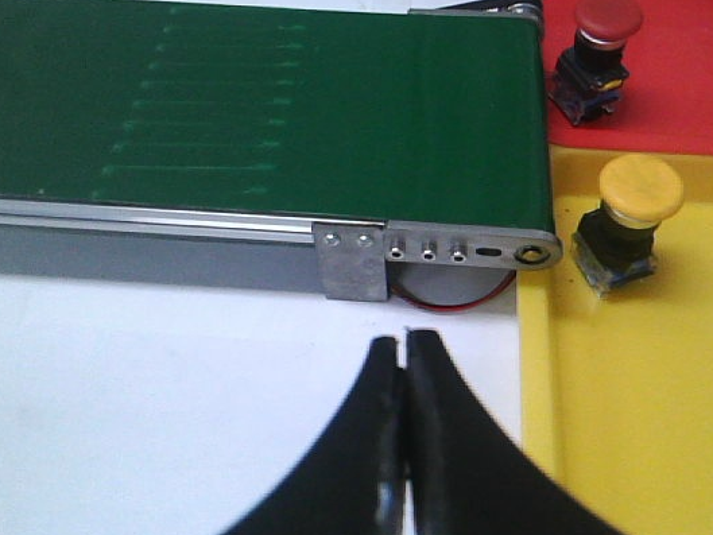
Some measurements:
What distance separates the yellow button at <640, 186> from the camera in inches? Round it.
The yellow button at <640, 186> sits about 12 in away.
